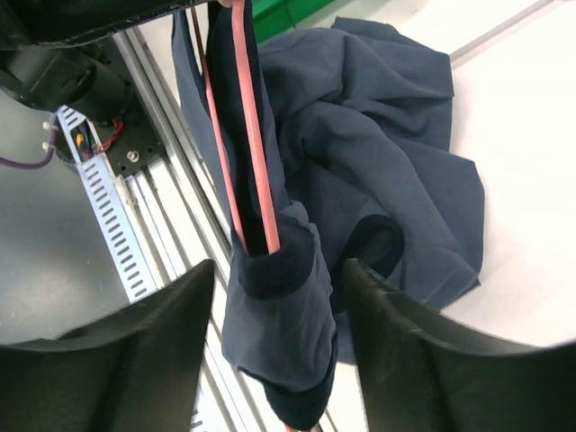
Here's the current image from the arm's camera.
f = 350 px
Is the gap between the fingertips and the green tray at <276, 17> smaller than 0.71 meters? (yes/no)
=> yes
